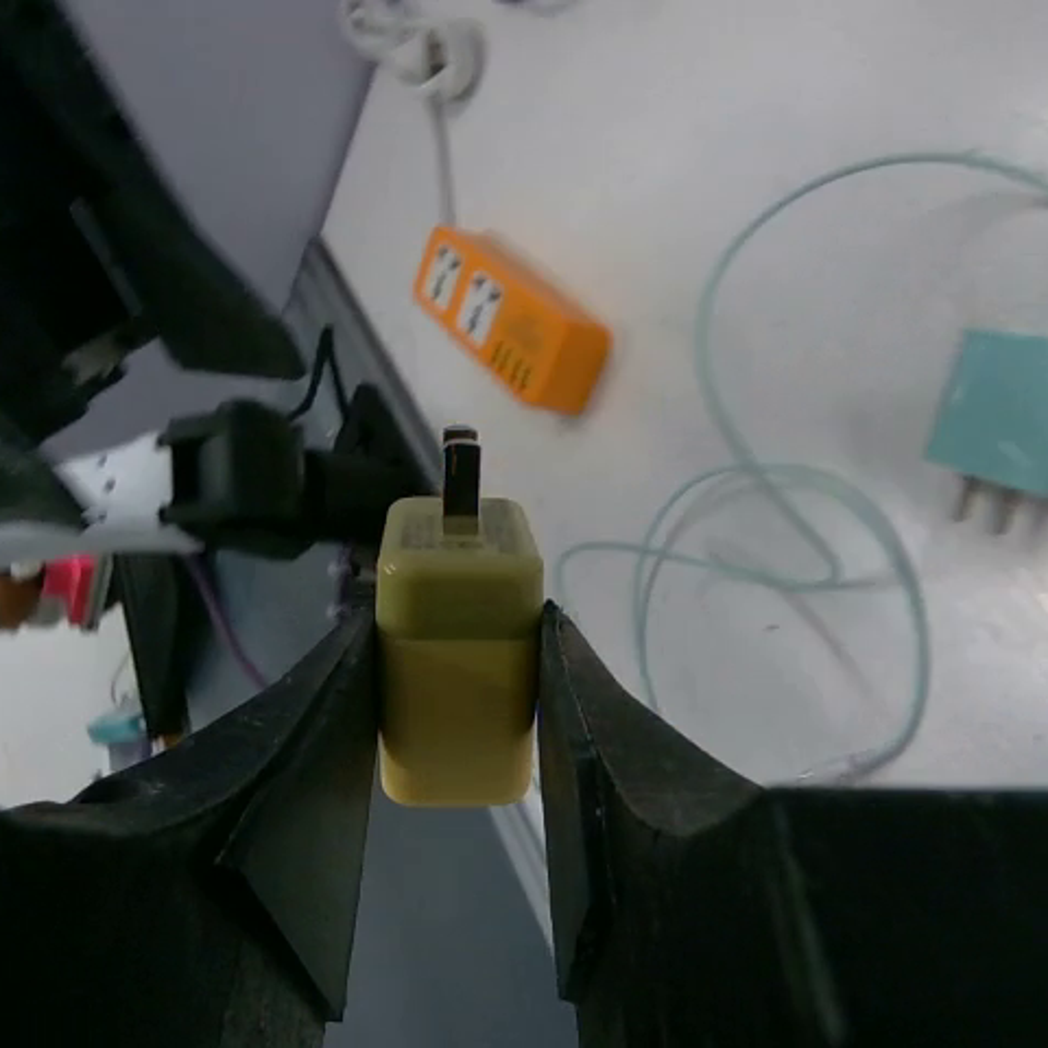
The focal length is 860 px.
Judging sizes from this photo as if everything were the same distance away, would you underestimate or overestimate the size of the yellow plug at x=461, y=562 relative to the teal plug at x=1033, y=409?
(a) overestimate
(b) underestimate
a
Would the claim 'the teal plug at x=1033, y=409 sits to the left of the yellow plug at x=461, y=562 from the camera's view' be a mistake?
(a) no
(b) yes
b
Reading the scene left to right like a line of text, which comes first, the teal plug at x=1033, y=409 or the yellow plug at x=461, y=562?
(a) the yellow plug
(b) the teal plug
a
